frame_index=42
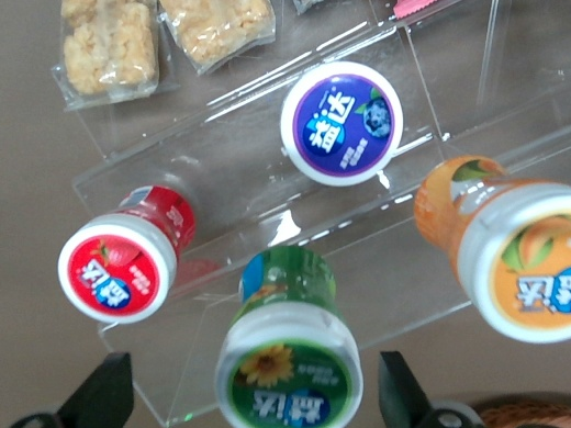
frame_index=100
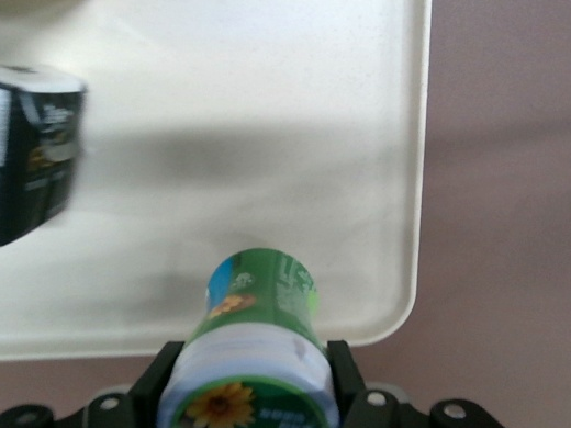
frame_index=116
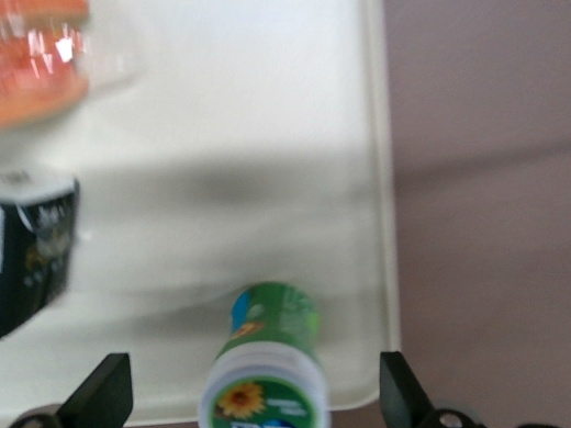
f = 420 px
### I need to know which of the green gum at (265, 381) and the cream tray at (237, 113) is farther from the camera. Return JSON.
{"result": "cream tray"}

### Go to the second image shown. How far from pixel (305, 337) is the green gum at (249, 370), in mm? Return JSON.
{"result_mm": 25}

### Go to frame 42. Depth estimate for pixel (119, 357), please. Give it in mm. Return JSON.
{"result_mm": 133}

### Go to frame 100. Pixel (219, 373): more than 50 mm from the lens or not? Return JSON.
{"result": true}

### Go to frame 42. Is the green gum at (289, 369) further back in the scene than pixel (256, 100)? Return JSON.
{"result": false}

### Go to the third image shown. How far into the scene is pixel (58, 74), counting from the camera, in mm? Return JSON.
{"result_mm": 197}

